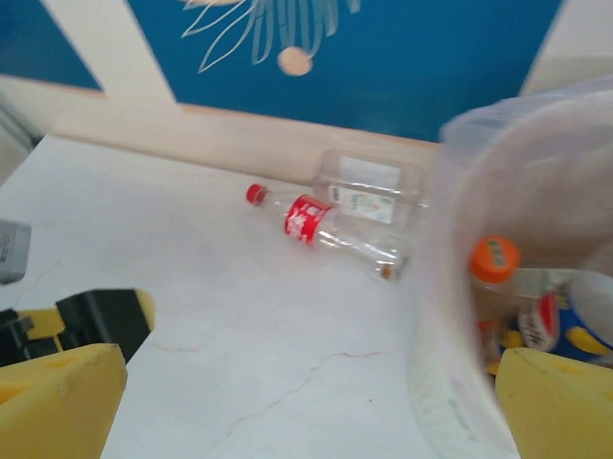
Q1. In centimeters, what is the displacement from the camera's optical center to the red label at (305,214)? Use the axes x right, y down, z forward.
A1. [0.1, -1.9, 48.7]

